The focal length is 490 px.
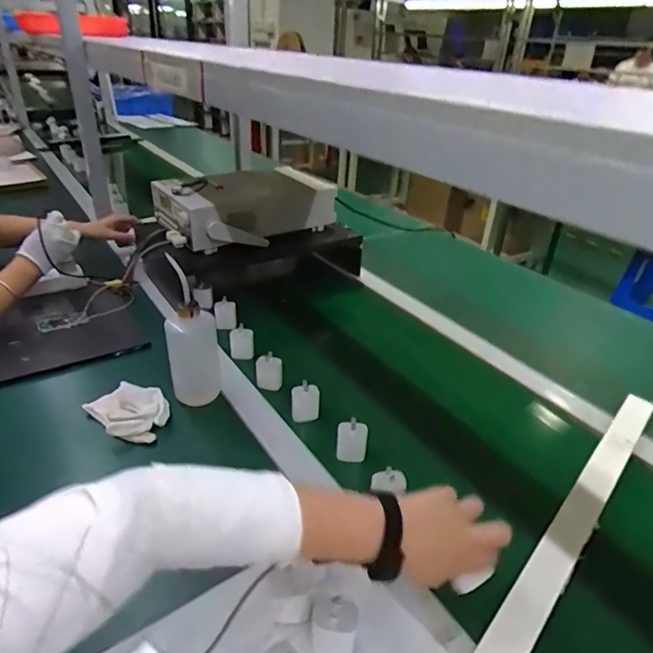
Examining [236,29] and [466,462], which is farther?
[236,29]

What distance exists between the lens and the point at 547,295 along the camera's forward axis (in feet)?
3.794

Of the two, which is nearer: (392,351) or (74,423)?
(74,423)

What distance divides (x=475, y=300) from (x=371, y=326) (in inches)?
11.21

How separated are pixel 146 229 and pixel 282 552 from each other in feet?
3.100

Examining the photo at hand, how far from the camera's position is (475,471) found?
758 millimetres

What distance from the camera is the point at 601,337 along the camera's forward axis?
3.736 feet

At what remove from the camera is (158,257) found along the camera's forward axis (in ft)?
3.494

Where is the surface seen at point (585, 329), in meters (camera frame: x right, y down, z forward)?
(0.604, 0.007, 1.141)

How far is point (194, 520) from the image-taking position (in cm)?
34.9

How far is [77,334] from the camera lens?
90.0 cm

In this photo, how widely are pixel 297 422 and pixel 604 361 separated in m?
0.793

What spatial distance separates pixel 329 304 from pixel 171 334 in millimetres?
419

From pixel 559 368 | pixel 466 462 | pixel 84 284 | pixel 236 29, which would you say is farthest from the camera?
pixel 236 29

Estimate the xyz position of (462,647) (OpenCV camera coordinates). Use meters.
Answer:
(0.130, 0.308, 0.471)

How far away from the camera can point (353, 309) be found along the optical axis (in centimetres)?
110.7

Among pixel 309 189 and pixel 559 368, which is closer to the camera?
pixel 309 189

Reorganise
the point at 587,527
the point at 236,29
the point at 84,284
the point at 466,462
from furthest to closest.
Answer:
the point at 236,29
the point at 84,284
the point at 466,462
the point at 587,527

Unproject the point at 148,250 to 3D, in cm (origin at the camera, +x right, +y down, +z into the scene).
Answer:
(-36.2, -15.4, 99.8)

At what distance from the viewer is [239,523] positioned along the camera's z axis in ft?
1.191

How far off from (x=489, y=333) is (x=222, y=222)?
696 millimetres

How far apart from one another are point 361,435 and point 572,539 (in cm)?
27.8

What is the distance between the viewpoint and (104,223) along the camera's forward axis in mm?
1136
